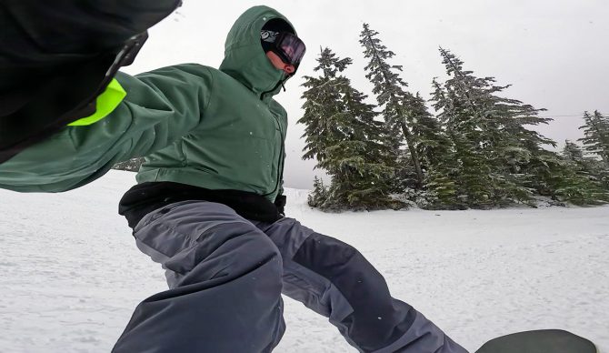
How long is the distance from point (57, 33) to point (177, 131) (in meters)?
0.64

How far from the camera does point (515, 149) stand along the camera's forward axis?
61.2 feet

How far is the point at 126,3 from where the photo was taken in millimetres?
436

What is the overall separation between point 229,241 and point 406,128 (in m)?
20.5

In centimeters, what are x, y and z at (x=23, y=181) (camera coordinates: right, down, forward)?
(-61, 1, 68)

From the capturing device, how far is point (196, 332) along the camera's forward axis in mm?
782

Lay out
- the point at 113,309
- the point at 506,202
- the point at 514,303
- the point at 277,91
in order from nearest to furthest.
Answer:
the point at 277,91, the point at 113,309, the point at 514,303, the point at 506,202

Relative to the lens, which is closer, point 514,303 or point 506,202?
point 514,303

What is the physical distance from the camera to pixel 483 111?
2130cm

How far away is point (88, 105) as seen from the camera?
0.53 meters

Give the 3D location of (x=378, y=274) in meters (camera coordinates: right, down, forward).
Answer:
(0.44, 0.58, 1.85)

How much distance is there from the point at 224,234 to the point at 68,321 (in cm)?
222

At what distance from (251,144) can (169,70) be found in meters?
0.60

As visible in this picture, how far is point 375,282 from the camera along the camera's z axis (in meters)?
1.76

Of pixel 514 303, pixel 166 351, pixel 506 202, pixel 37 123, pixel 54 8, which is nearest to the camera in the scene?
pixel 54 8

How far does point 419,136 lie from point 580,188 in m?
9.07

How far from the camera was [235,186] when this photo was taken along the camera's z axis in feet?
5.38

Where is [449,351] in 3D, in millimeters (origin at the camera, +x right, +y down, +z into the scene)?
(825, 996, 1776)

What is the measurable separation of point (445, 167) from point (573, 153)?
1746 cm

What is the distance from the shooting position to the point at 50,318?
2393 millimetres

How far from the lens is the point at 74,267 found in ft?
13.8

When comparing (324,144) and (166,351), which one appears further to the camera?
(324,144)

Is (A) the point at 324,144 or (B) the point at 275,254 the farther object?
(A) the point at 324,144
